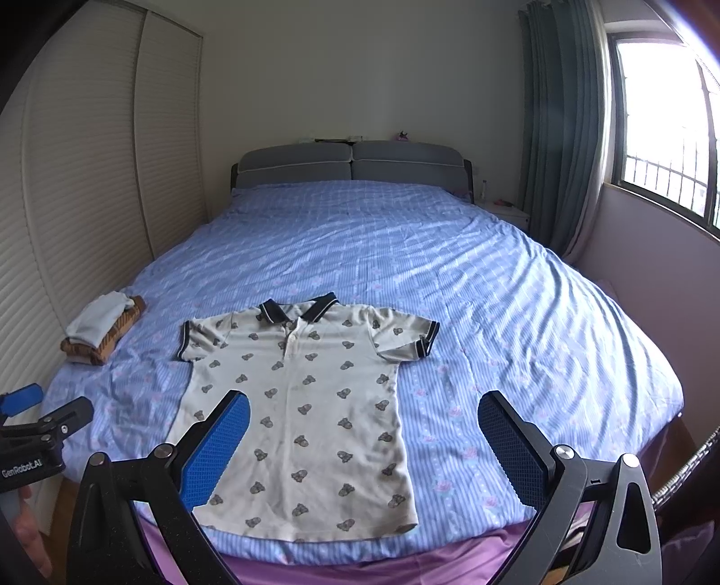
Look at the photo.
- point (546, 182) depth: 163.2 centimeters
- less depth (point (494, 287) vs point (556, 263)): Point (494, 287)
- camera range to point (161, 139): 127.7 centimeters
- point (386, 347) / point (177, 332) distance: 46.3 centimeters
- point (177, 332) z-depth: 52.1 centimeters
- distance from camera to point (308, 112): 179.1 centimeters
